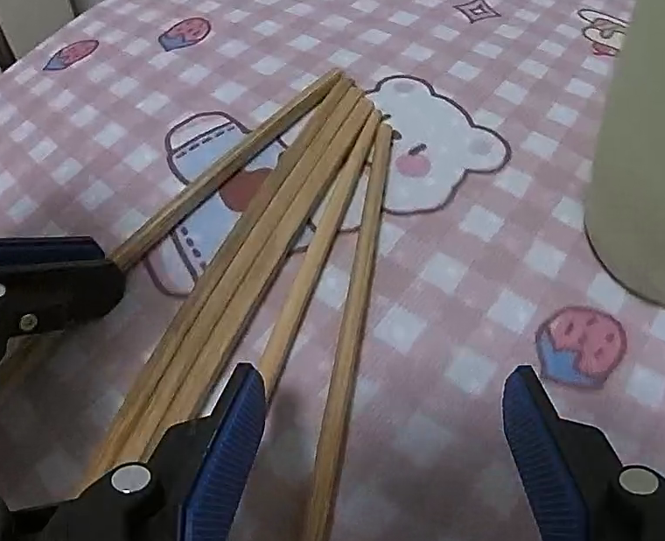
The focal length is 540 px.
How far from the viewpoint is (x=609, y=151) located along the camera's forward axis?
0.441ft

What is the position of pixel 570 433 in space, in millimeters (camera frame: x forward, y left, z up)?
(87, -42, -30)

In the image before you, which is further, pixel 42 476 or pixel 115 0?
pixel 115 0

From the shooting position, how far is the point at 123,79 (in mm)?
229

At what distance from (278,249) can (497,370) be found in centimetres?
7.4

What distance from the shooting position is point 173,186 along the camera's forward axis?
188 millimetres

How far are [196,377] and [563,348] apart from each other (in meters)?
0.103

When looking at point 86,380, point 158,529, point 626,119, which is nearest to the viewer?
point 158,529

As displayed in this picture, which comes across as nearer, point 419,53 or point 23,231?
point 23,231

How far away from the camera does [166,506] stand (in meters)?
0.077

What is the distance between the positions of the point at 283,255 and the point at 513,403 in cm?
8.5

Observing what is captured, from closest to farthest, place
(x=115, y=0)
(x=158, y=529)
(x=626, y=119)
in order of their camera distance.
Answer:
(x=158, y=529) → (x=626, y=119) → (x=115, y=0)

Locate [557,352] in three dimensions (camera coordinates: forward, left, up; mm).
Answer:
(144, -64, -24)

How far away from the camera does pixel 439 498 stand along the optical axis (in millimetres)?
124

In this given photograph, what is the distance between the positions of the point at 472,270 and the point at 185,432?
0.333 feet

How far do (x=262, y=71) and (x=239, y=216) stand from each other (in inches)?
3.26

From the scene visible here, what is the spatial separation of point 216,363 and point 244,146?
84 mm

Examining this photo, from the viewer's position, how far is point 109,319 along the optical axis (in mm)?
158

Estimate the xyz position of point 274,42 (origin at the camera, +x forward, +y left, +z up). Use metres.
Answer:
(0.238, 0.029, 0.106)

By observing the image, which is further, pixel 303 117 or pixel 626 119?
pixel 303 117

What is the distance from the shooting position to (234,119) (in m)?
0.207

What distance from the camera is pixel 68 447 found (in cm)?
13.4

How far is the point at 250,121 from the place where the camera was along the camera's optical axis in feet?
0.676
